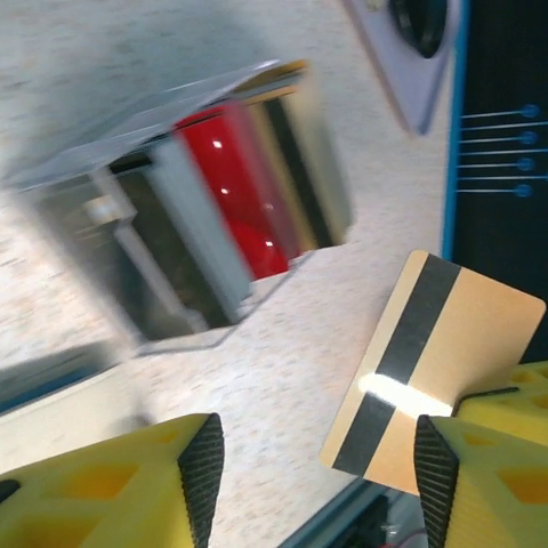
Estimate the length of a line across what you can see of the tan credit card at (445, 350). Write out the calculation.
Physical span ≈ 8.4 cm
Edge pixels: (385, 484), (480, 275)
Span in pixels = √((480 − 385)² + (484 − 275)²) = 230 px
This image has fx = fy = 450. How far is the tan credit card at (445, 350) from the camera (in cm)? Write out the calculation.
Depth = focal length × physical span / span in pixels = 450 × 8.4 / 230 = 16.4 cm
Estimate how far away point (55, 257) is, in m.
0.197
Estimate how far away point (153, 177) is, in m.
0.169
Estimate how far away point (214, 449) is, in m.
0.090
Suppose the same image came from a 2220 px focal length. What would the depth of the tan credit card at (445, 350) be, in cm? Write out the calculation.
Depth = focal length × physical span / span in pixels = 2220 × 8.4 / 230 = 81.1 cm
